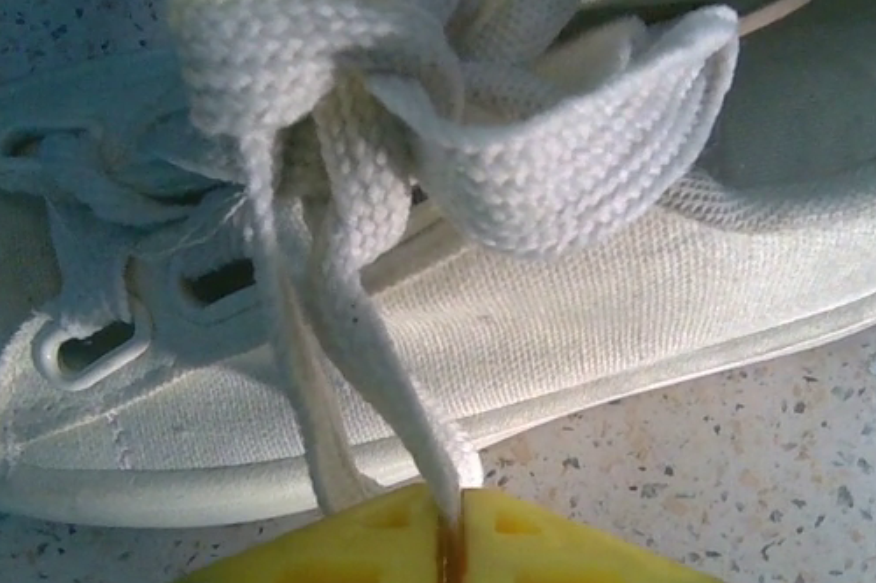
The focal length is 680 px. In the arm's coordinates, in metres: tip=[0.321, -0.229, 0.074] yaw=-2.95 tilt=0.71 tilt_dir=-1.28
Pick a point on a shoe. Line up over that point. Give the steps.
Shoe: at (433, 196)
Going straight down, the gripper lands at: (477, 492)
Error right in the image: about 0.002 m
Error up in the image: about 0.035 m
Image right, in the arm's axes = (cos(yaw), sin(yaw)) = (cos(-2.95), sin(-2.95)) = (-0.982, -0.190)
Image up, in the arm's axes = (-sin(yaw), cos(yaw)) = (0.190, -0.982)
Move = error right * image right + error up * image up = 0.002 * (-0.982, -0.190) + 0.035 * (0.190, -0.982) = (0.005, -0.035) m
Goal = tip + move = (0.321, -0.229) + (0.005, -0.035) = (0.326, -0.264) m
Length of the move = sqrt(0.005^2 + (-0.035)^2) = 0.035 m
Lined up already (within 0.02 m)? 0.035 >= 0.02, so no
